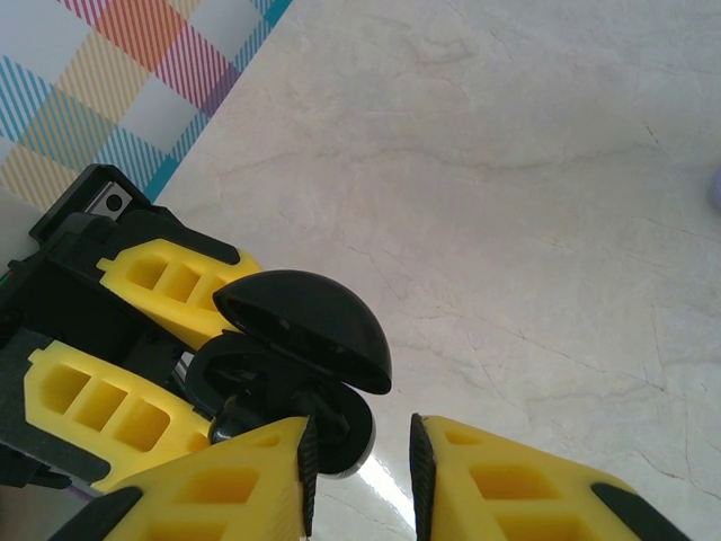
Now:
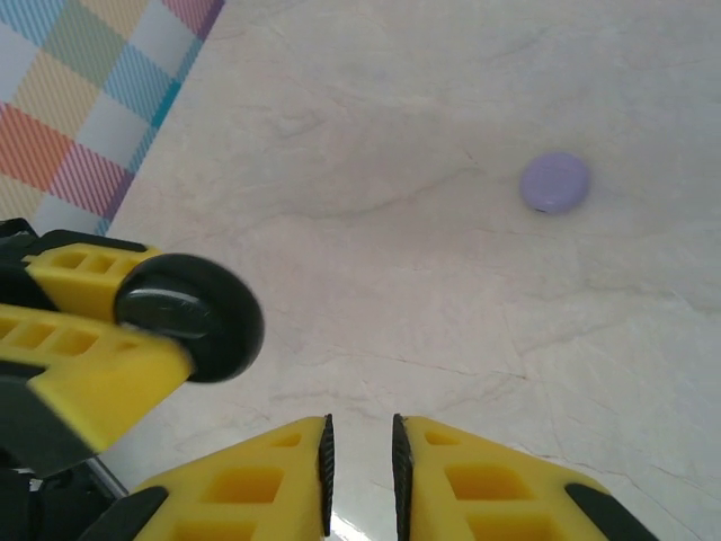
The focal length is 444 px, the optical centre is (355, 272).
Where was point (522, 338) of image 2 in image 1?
[669, 348]
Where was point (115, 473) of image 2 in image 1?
hidden
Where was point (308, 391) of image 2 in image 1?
[408, 342]
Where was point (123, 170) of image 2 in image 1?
[227, 63]
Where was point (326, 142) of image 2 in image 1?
[472, 79]
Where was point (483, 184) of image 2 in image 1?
[660, 168]
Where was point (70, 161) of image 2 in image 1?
[179, 43]
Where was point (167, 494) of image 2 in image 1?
on the gripper
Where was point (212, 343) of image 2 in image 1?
moved
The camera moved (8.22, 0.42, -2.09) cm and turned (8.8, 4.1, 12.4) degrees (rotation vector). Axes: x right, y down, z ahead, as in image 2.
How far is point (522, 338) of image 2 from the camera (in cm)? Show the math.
Same point in image 1: (669, 348)
Lens distortion: small
Without the rotation = (669, 348) rotated by (-8.8, -4.1, -12.4) degrees = (647, 349)
Disparity in x = 647 - 522 = 125 px
Pixels from centre = 647 - 355 = 292 px
Depth = (focal length * move right - pixels from centre * move ahead) / disparity = (444 * 8.22 - 292 * (-2.09)) / 125 = (3649.68 - (-610.28)) / 125 = 4259.96 / 125 = 34.1 cm
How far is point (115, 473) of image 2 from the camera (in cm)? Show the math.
Same point in image 1: hidden, so can't triangulate
Depth by eye ~ 49.5 cm
